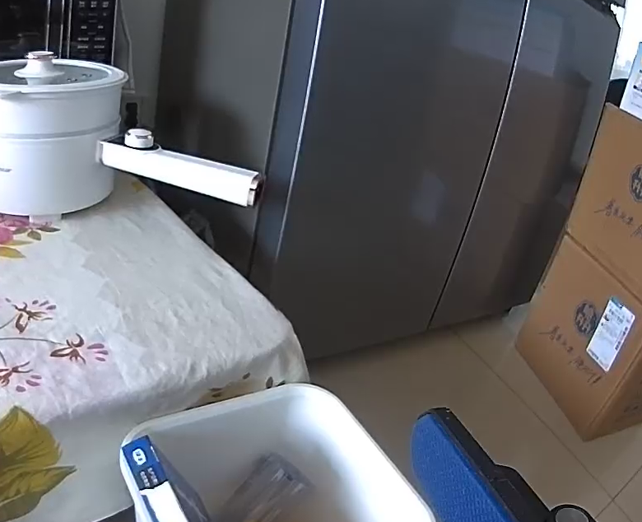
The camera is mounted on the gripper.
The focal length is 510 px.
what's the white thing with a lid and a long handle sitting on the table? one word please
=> pot
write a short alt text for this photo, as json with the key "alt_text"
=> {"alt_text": "a room with a flowery tablecloth, a grey fridge, a white bin and cardboard boxes on a tiled floor"}
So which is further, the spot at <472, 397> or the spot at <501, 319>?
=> spot at <501, 319>
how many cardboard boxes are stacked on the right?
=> two boxes
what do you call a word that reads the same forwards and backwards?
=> a word that reads the same both ways is called a palindrome.
